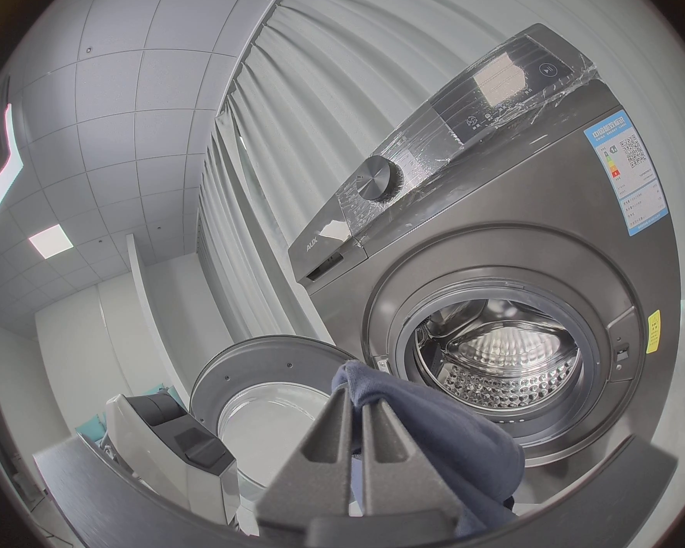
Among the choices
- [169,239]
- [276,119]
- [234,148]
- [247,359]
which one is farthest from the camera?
[169,239]

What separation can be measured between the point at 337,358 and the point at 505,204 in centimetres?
34.4

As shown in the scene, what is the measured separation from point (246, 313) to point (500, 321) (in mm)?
2206

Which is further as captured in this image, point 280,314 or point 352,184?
point 280,314

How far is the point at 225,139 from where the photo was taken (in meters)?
1.50

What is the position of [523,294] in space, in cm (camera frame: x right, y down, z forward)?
(20.1, 2.2, 17.3)

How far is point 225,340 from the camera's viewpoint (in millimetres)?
3302

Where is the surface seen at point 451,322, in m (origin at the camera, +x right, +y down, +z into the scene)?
(0.331, 0.149, 0.551)

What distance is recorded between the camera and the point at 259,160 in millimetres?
1331

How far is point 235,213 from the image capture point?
59.68 inches

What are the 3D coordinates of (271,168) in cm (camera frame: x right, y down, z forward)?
(-49.1, -72.7, 126.4)

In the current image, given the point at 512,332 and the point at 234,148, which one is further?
the point at 234,148

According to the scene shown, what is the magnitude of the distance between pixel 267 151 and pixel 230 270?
4.420 feet

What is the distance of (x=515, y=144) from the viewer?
13.3 cm

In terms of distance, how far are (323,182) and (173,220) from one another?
304.8cm

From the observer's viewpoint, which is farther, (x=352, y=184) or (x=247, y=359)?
(x=247, y=359)

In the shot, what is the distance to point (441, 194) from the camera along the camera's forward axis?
0.666 ft

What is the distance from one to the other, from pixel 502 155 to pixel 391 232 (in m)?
0.16

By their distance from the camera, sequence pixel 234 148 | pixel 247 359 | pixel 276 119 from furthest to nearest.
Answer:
pixel 234 148 > pixel 276 119 > pixel 247 359

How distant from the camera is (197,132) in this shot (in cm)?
162.8

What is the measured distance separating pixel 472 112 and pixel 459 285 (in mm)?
200

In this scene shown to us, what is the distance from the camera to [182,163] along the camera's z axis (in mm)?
1869

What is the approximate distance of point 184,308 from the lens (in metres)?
3.12
